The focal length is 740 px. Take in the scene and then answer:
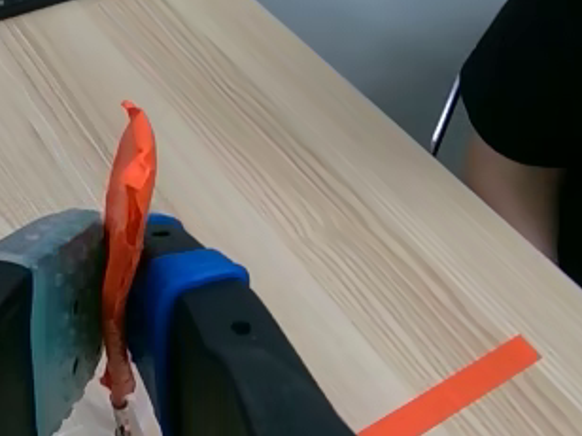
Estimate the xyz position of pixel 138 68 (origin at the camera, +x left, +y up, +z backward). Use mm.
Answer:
(136, 133, -648)

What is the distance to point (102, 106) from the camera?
0.613 metres

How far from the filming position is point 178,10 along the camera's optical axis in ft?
2.317

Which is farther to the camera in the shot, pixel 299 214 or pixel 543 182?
pixel 543 182

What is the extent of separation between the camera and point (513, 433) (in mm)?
463

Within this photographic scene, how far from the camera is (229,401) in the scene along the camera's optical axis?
7.9 centimetres

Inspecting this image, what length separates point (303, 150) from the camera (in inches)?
23.65

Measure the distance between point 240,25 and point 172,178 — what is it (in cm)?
20.3

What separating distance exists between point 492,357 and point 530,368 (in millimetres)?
24

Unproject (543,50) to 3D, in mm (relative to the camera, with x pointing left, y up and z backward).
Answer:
(-188, 127, -591)

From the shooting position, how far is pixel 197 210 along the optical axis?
55.0 cm

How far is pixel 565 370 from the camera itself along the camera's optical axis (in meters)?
0.495

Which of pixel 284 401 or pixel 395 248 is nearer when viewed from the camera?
pixel 284 401

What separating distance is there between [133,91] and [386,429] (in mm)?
350

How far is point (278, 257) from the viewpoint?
1.738ft

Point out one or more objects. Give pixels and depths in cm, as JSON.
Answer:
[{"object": "orange tag", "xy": [129, 219], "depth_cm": 10.9}]

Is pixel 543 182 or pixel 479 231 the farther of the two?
pixel 543 182

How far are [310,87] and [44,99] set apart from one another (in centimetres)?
22.9
